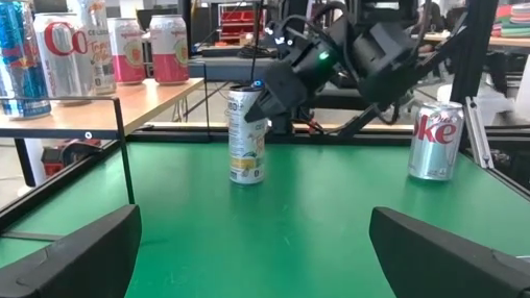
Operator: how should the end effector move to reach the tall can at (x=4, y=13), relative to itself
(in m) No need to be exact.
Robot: left 0.25 / up 0.08 / forward 0.30
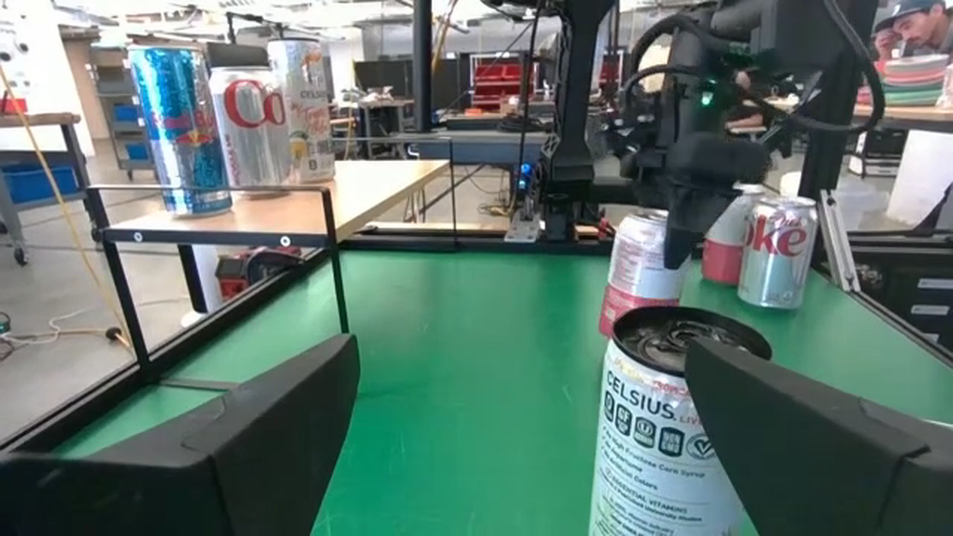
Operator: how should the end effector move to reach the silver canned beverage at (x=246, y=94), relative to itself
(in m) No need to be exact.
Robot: left 0.23 / up 0.06 / forward 0.37
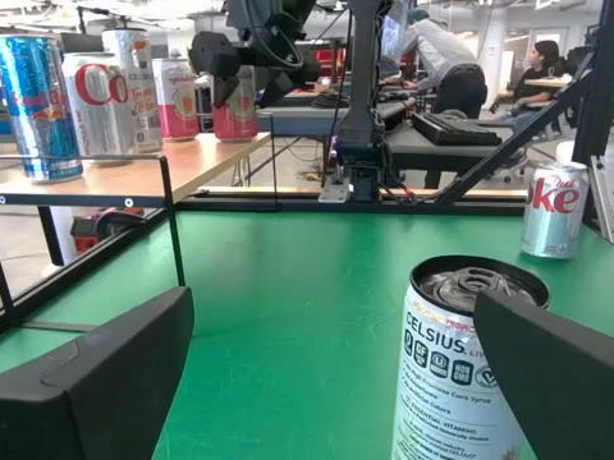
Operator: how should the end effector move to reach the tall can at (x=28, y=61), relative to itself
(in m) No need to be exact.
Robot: left 0.25 / up 0.08 / forward 0.30
